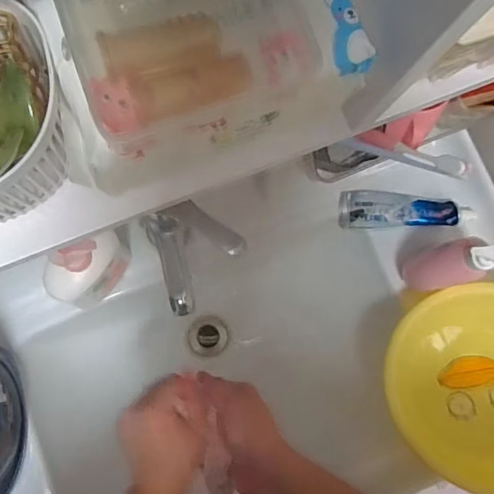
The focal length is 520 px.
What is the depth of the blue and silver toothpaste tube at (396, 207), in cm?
67.7
